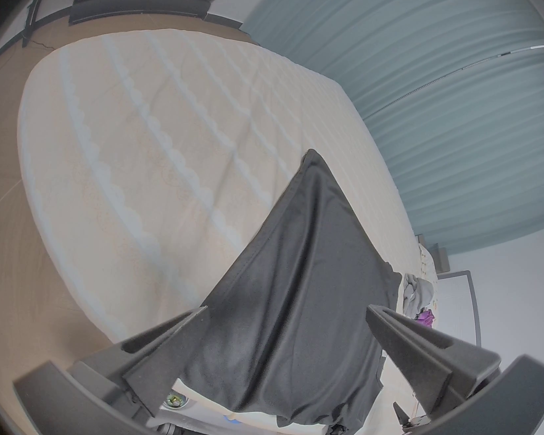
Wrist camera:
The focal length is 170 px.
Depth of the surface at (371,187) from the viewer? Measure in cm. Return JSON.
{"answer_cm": 59.3}
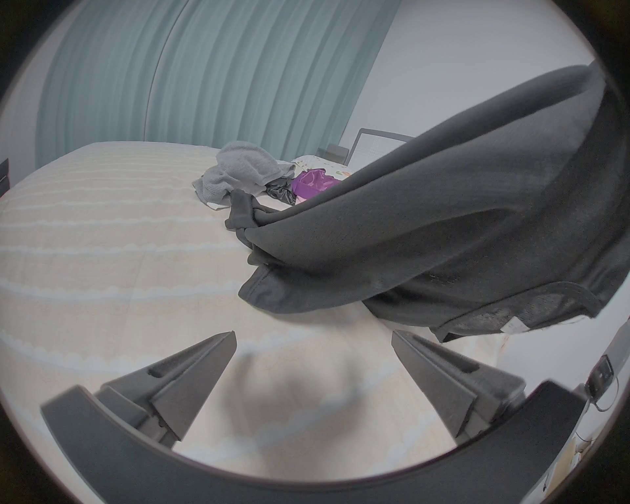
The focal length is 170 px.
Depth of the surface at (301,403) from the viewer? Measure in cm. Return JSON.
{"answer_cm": 11.1}
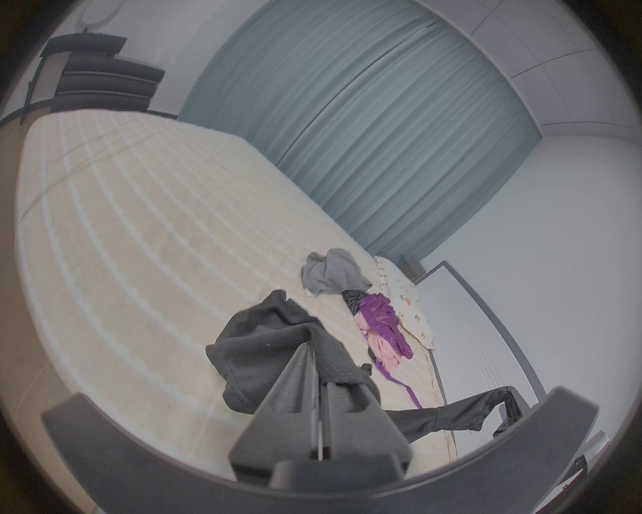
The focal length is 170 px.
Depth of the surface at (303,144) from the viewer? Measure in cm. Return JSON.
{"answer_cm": 140.7}
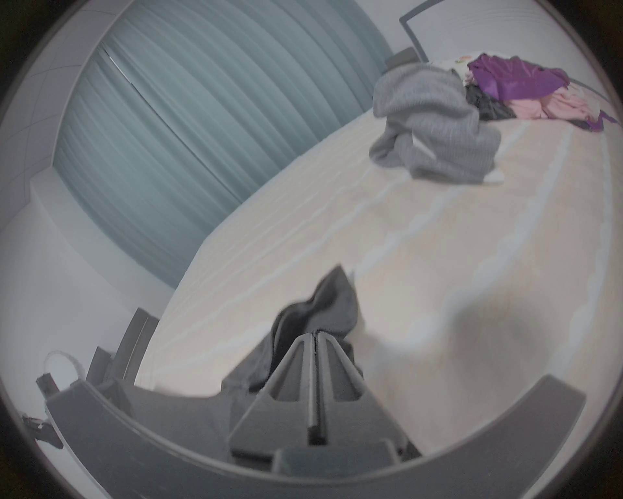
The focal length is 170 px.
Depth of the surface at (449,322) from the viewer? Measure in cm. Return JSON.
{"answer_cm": 7.9}
